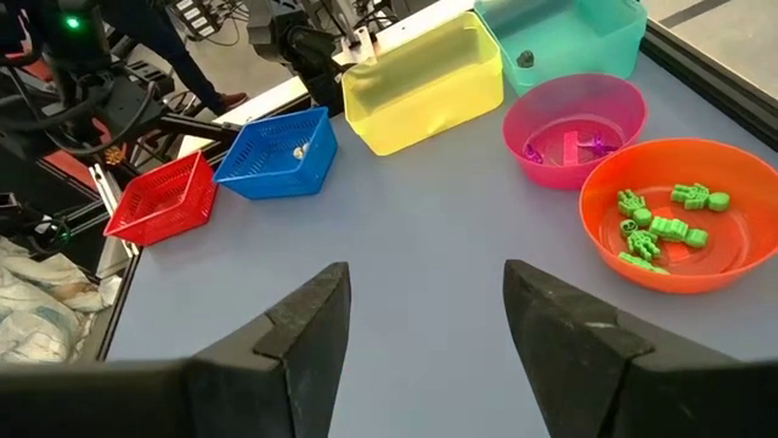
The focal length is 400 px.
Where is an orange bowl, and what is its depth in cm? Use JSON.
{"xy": [658, 164], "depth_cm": 30.8}
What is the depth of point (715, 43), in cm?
140.0
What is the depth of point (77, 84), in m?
0.397
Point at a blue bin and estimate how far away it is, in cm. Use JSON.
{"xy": [280, 157], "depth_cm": 58.4}
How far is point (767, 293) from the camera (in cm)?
25.0
